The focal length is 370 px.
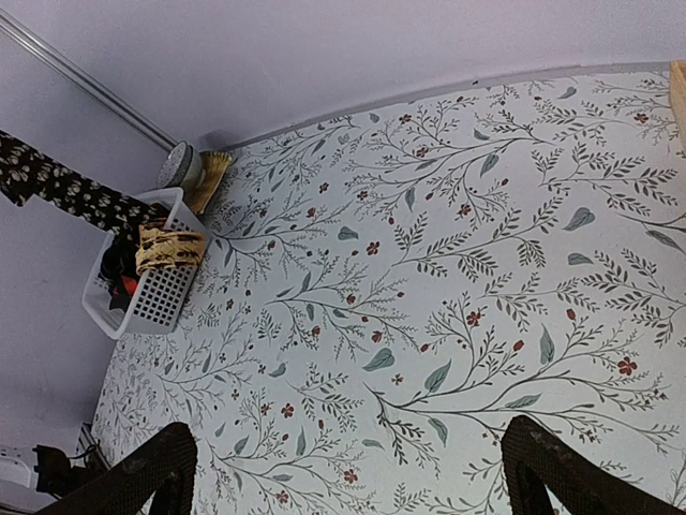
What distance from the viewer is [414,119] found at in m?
0.455

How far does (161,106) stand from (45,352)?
0.621m

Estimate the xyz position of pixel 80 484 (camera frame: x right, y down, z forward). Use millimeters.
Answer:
(-484, 420, 456)

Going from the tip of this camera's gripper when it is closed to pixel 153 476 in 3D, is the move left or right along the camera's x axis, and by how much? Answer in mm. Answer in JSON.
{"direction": "left", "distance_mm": 47}

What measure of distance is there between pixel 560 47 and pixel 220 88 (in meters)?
0.566

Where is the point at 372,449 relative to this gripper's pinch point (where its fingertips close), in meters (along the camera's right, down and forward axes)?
(0.024, 0.121, 0.203)

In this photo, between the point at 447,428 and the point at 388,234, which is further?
the point at 388,234

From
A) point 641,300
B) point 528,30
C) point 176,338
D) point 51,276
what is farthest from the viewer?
point 51,276

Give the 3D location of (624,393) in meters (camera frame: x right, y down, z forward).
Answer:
(0.205, 0.101, 0.200)

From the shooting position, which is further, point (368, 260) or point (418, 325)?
point (368, 260)

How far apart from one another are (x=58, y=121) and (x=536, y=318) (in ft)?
3.114

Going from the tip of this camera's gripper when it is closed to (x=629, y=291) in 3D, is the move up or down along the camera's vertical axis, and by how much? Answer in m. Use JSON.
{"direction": "up", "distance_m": 0.024}

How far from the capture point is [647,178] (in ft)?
0.810

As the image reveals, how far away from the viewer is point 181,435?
0.086 meters

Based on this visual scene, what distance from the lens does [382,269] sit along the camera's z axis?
38.0cm

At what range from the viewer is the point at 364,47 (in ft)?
1.473

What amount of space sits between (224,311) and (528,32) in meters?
0.548

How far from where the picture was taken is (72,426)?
2.125 ft

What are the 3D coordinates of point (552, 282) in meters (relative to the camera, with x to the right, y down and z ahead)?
(0.173, 0.023, 0.271)

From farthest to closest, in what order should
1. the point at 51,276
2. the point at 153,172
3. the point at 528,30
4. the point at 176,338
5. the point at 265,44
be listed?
the point at 153,172 → the point at 51,276 → the point at 176,338 → the point at 265,44 → the point at 528,30

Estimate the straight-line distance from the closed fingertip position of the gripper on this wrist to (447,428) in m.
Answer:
0.214

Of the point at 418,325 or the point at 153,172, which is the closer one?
the point at 418,325

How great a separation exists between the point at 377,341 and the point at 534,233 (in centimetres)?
17.9

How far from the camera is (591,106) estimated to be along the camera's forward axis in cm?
30.8

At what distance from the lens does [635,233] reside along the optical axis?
0.789 ft

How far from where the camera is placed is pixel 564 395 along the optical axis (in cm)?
22.8

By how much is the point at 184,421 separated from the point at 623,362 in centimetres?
52.6
